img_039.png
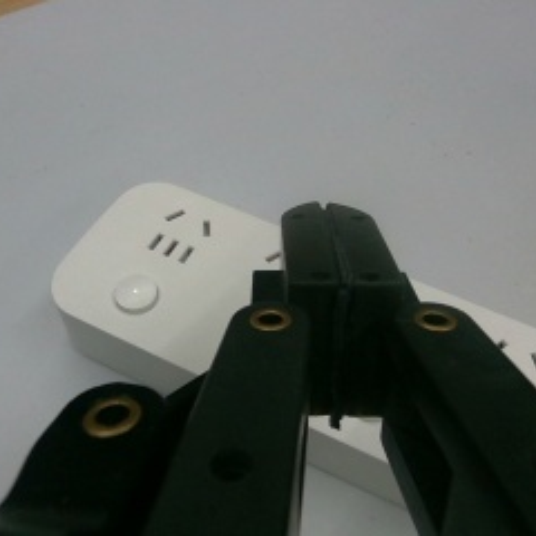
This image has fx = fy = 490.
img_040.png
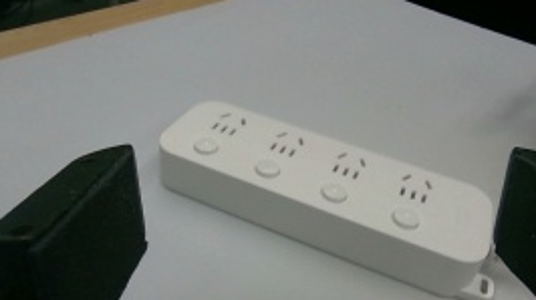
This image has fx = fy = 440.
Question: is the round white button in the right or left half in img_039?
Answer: Left.

